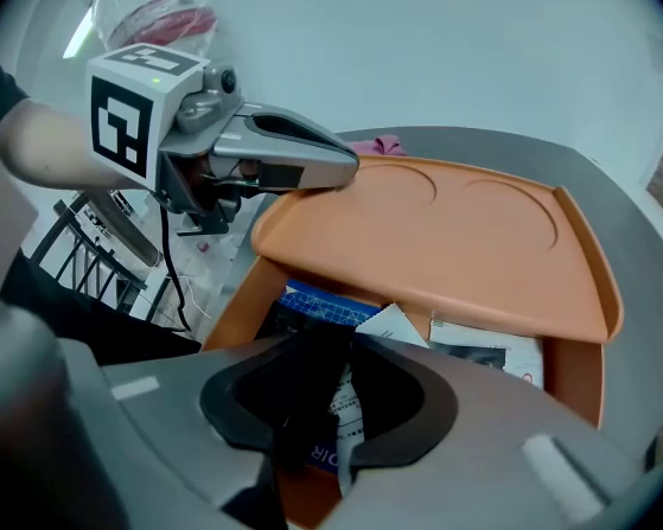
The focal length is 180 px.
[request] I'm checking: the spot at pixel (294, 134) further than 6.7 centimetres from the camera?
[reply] yes
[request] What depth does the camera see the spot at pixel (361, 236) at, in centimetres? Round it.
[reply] 11 centimetres
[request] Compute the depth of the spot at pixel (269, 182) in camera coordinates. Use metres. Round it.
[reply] 0.11 metres
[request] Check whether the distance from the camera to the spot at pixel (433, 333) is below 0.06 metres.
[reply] no
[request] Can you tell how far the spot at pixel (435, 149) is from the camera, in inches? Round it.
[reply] 12 inches
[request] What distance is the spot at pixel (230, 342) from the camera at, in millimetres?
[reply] 109 millimetres
